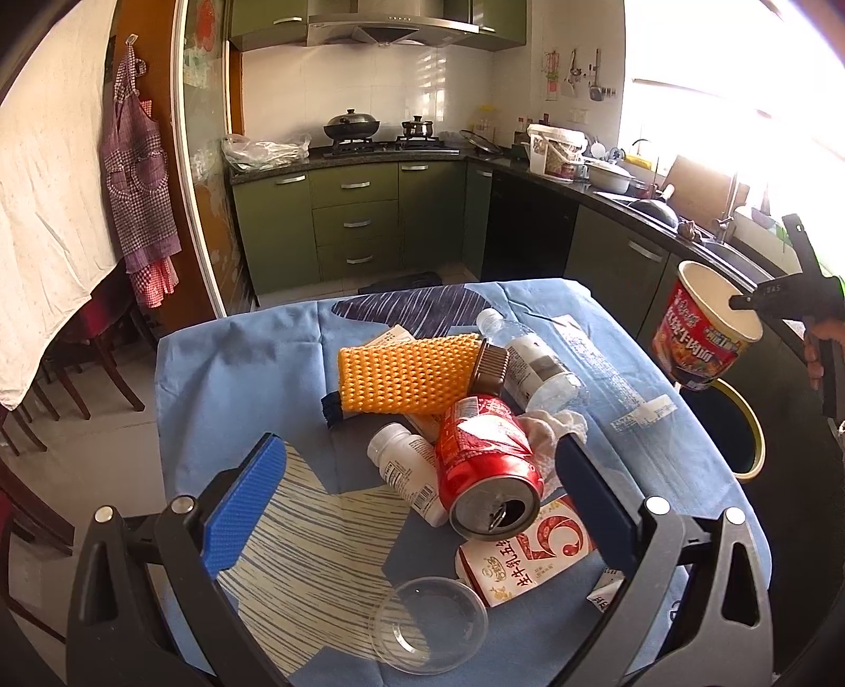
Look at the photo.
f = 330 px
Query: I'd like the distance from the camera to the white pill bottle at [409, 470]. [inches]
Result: Close to 8.8in.
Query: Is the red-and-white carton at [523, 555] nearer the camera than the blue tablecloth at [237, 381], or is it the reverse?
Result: That's the red-and-white carton.
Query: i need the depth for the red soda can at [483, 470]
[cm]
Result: It's roughly 16.9cm from the lens.
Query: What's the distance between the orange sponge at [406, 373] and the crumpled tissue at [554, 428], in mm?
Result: Straight line: 134mm.
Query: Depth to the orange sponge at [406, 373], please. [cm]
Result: It's about 27.9cm away.
